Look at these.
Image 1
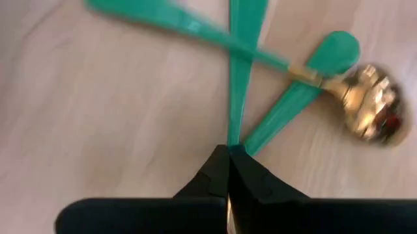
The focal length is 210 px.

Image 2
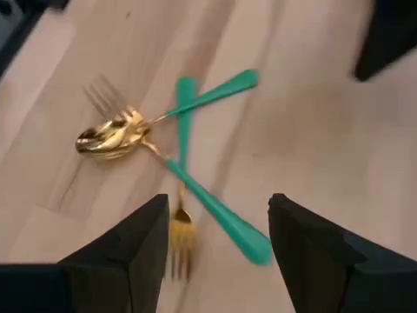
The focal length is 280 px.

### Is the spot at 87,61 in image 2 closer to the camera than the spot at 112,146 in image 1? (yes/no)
No

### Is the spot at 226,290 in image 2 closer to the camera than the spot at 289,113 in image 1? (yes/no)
No

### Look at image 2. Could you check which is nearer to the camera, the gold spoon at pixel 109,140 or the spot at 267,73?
gold spoon at pixel 109,140

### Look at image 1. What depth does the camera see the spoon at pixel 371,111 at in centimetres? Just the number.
11.4

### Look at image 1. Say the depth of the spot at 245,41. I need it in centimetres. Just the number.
11.4

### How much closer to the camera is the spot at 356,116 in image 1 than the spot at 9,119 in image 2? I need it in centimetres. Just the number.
13.3

